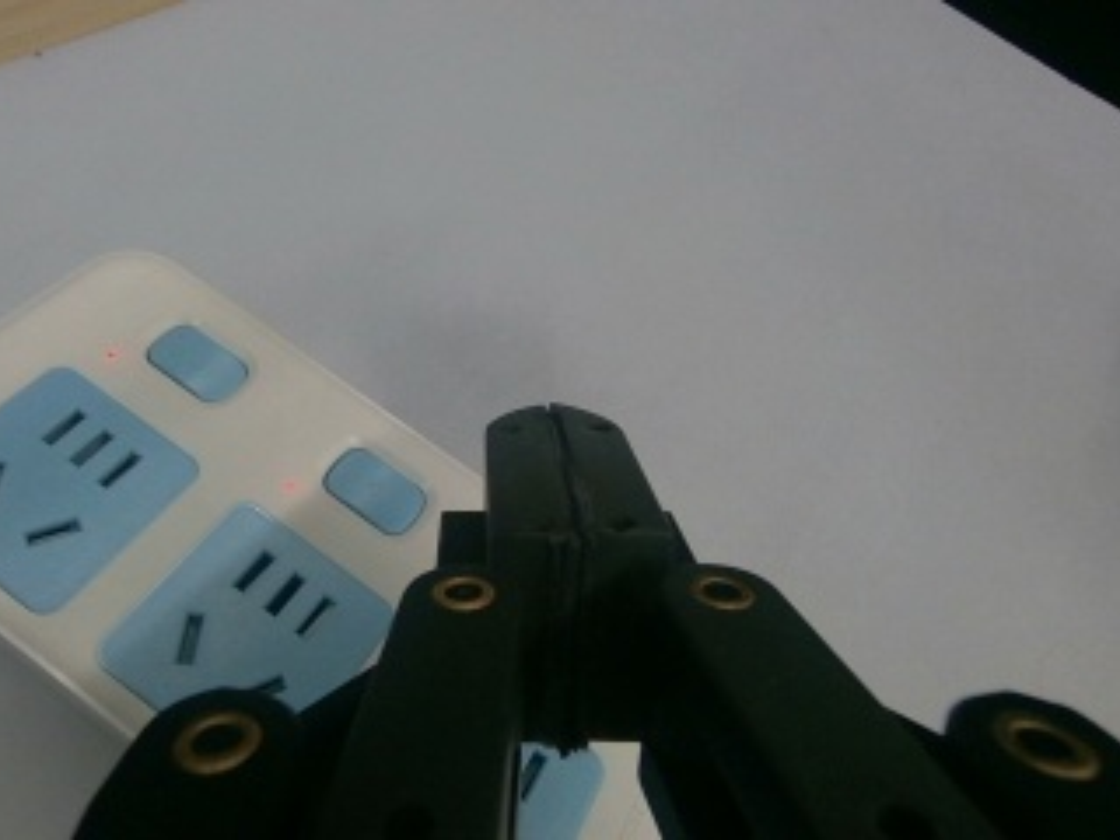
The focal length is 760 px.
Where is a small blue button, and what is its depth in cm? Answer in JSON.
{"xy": [365, 481], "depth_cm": 14.2}
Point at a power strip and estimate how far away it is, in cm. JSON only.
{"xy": [134, 481], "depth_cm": 13.0}
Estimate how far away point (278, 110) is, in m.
0.231
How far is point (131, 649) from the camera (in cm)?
11.6
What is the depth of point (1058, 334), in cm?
26.9
